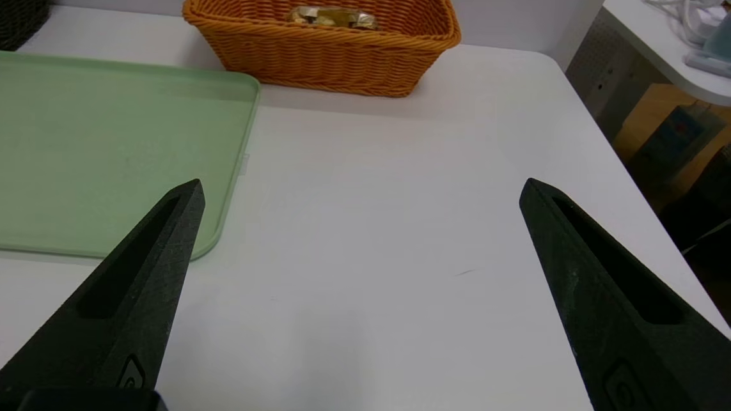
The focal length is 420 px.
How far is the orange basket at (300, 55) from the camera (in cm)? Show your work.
True size ≈ 26.8 cm
Edge pixels: (204, 37), (460, 37)
Size in pixels = 460 - 204 = 256 px
Distance = focal length · true size / size in pixels = 420 · 26.8 / 256 = 44.0 cm
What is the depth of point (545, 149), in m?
0.452
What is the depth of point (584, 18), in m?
0.576
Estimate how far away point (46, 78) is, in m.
0.463
